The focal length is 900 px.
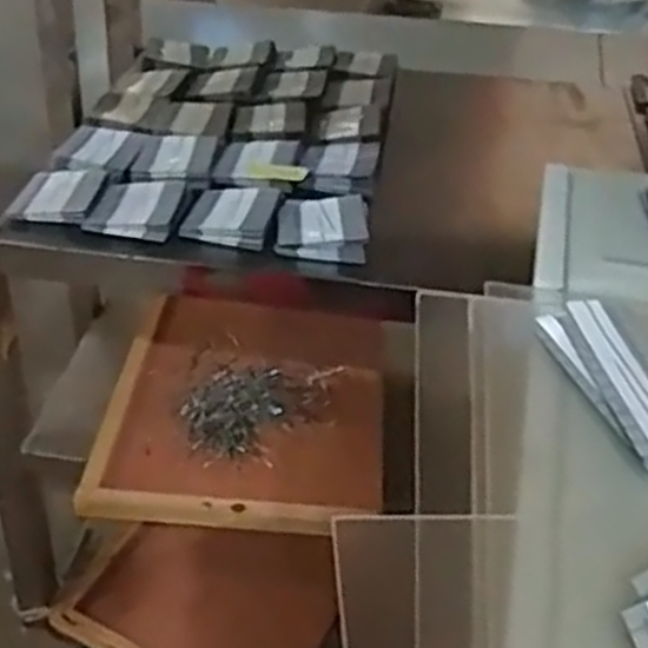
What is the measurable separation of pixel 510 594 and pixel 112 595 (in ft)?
2.738

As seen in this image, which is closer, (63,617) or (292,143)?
(292,143)

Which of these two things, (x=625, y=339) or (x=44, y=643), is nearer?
(x=625, y=339)

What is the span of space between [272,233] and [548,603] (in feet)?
1.531

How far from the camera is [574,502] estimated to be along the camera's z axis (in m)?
0.451

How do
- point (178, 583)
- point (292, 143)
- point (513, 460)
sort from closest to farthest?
1. point (513, 460)
2. point (292, 143)
3. point (178, 583)

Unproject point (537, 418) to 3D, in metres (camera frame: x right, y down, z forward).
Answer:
(0.114, 0.050, 0.493)

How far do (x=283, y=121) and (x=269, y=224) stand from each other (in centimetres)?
21.5

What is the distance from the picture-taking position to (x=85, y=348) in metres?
1.076

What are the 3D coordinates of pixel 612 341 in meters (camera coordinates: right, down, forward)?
(0.168, 0.009, 0.538)

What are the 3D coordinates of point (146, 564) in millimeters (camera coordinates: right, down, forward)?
(-227, 305, 1167)

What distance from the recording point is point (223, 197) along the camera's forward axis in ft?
2.768

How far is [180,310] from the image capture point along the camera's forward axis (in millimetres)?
1158

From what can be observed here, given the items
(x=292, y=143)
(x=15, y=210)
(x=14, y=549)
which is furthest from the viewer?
(x=14, y=549)

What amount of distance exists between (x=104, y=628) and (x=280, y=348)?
391 millimetres

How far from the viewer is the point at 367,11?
1.186m

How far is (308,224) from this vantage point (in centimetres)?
83.0

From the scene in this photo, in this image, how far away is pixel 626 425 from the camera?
482mm

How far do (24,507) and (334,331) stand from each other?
1.376 feet

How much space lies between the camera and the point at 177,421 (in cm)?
99.2

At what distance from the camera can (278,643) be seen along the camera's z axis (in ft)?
3.609

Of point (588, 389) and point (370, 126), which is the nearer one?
point (588, 389)

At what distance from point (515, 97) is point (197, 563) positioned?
2.305ft
